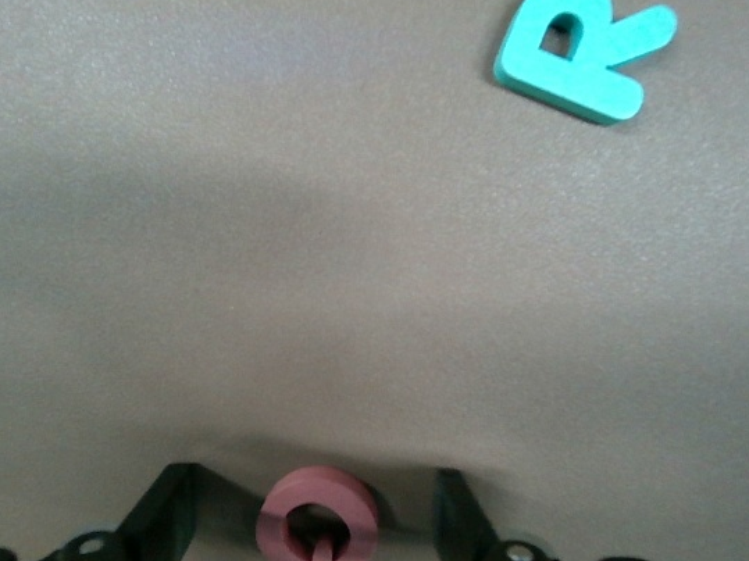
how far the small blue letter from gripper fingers Roughly 5.3in
